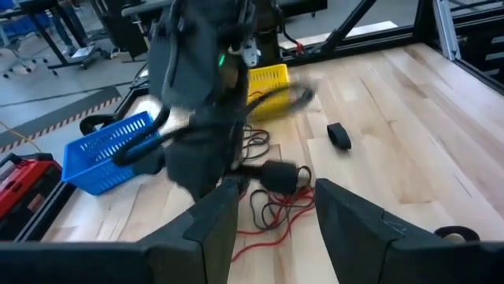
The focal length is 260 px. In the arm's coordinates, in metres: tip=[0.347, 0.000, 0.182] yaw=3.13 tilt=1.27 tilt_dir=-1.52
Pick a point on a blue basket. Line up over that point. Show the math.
Blue basket: at (91, 173)
Spot straight below the gripper: below the image
Error right in the image ≈ -0.285 m
Error up in the image ≈ 0.200 m
Image right, in the arm's axes = (cos(yaw), sin(yaw)) = (cos(3.13), sin(3.13)) = (-1.000, 0.012)
Image up, in the arm's axes = (-sin(yaw), cos(yaw)) = (-0.012, -1.000)
Move = error right × image right + error up × image up = -0.285 × (-1.000, 0.012) + 0.200 × (-0.012, -1.000) = (0.283, -0.203) m
Goal = tip + move = (0.347, 0.000) + (0.283, -0.203) = (0.630, -0.203) m
Length of the move = √(0.283² + (-0.203)²) = 0.348 m
Already lined up (within 0.02 m)? 0.348 ≥ 0.02, so no
